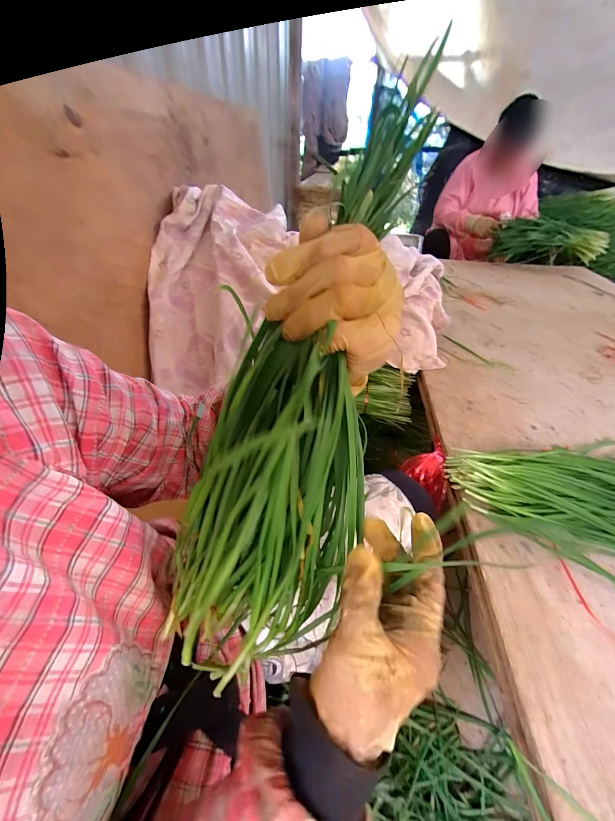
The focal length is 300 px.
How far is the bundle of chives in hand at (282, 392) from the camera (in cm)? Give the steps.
Endpoints: (446, 29), (223, 692)
Actual size ≈ 48.3 cm
Size in the image = √((446 − 223)² + (692 − 29)²) = 699 px
Depth = focal length × actual size / size in the image = 300 × 48.3 / 699 = 20.7 cm
